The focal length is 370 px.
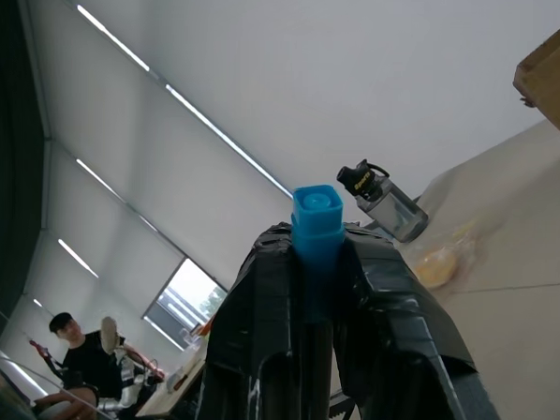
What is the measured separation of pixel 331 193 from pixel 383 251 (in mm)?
16

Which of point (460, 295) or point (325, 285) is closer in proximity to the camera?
point (325, 285)

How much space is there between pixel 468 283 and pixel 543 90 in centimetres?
24.3

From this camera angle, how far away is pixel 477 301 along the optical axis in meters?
0.43

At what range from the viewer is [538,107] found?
43.7 centimetres

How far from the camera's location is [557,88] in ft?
1.37

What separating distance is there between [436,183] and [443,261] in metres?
0.39

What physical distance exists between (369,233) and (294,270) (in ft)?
0.07

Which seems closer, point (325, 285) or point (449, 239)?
point (325, 285)

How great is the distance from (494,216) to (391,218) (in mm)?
220

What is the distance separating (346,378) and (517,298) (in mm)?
390

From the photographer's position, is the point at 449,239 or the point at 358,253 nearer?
the point at 358,253

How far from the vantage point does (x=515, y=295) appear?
1.272ft

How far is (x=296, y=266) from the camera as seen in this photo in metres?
0.08

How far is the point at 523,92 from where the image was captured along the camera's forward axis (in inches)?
17.12

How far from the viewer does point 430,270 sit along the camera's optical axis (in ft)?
1.65

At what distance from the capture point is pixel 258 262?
75mm

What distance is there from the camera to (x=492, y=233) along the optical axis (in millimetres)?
508

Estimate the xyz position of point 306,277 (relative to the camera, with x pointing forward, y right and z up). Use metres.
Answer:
(0.082, 0.006, -0.015)

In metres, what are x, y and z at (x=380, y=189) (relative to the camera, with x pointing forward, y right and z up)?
(0.717, 0.194, 0.039)

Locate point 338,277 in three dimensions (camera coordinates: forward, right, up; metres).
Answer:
(0.080, 0.012, -0.014)
